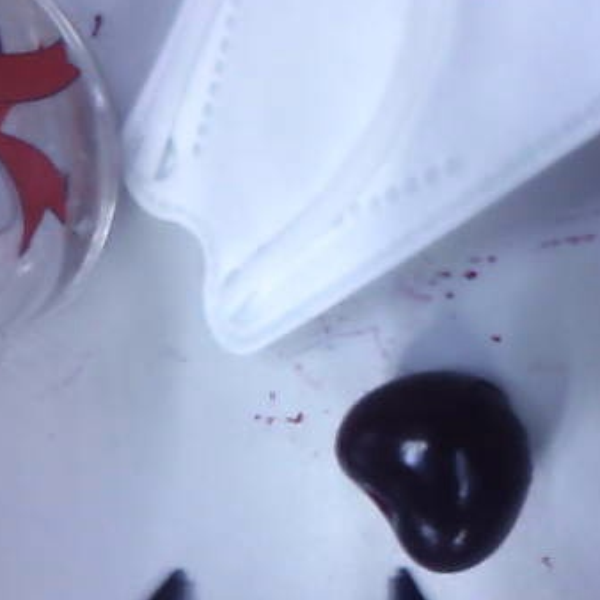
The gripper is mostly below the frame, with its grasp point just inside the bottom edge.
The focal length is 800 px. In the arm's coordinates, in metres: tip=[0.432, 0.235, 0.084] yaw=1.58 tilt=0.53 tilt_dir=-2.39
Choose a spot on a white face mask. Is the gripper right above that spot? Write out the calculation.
White face mask: pixel (499, 34)
Spot straight below the gripper: (379, 479)
Offset right in the picture ≈ 0.017 m
Offset up in the picture ≈ 0.064 m
Picture right, in the arm's axes = (cos(yaw), sin(yaw)) = (cos(1.58), sin(1.58)) = (-0.009, 1.000)
Picture up, in the arm's axes = (-sin(yaw), cos(yaw)) = (-1.000, -0.009)
Move = offset right * picture right + offset up * picture up = 0.017 * (-0.009, 1.000) + 0.064 * (-1.000, -0.009) = (-0.064, 0.016) m
Goal = tip + move = (0.432, 0.235) + (-0.064, 0.016) = (0.368, 0.251) m
Distance to move = sqrt((-0.064)^2 + 0.016^2) = 0.066 m
Lined up (within 0.02 m)? 0.066 >= 0.02, so no
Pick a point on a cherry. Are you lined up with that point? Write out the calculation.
Cherry: pixel (437, 465)
Spot straight below the gripper: (379, 479)
Offset right in the picture ≈ 0.009 m
Offset up in the picture ≈ 0.004 m
Picture right, in the arm's axes = (cos(yaw), sin(yaw)) = (cos(1.58), sin(1.58)) = (-0.009, 1.000)
Picture up, in the arm's axes = (-sin(yaw), cos(yaw)) = (-1.000, -0.009)
Move = offset right * picture right + offset up * picture up = 0.009 * (-0.009, 1.000) + 0.004 * (-1.000, -0.009) = (-0.004, 0.009) m
Goal = tip + move = (0.432, 0.235) + (-0.004, 0.009) = (0.428, 0.244) m
Distance to move = sqrt((-0.004)^2 + 0.009^2) = 0.010 m
Lined up (within 0.02 m)? 0.010 < 0.02, so yes
